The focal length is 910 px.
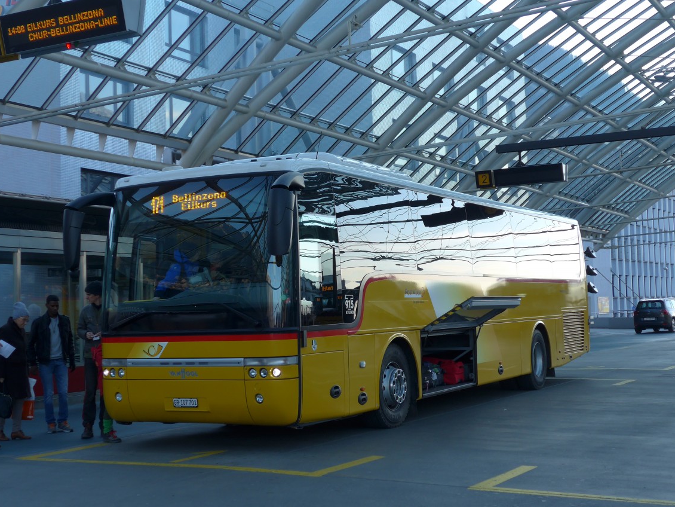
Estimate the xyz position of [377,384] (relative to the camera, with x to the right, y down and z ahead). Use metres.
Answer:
(0.47, 1.54, 10.66)

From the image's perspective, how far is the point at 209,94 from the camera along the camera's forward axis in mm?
23092

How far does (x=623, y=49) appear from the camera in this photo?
1236 inches

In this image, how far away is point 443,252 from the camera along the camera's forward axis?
41.8 feet

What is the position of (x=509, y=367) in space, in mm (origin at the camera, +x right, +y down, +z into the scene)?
(2819, 1861, 14827)

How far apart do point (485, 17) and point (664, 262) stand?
216 ft

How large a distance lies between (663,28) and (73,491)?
2955cm

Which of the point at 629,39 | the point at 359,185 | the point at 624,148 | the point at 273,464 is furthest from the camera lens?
the point at 624,148

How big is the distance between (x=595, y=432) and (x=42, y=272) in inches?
354

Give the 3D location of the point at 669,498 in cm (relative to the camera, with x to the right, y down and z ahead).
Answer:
(246, 182, 674)

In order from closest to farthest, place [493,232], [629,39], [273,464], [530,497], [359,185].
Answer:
[530,497], [273,464], [359,185], [493,232], [629,39]

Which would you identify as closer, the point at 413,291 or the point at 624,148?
the point at 413,291

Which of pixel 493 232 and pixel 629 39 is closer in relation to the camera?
pixel 493 232

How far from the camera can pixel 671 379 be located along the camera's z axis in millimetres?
17027

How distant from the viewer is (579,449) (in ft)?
29.7

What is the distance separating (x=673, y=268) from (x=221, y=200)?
73947mm

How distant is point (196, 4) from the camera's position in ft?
65.4

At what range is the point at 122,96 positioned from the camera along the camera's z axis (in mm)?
17498

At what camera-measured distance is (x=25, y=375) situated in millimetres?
10900

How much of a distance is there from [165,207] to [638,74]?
29.7 metres

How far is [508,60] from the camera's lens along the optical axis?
28.6 meters

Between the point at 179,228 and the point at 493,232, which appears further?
the point at 493,232

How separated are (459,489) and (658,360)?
56.0 feet
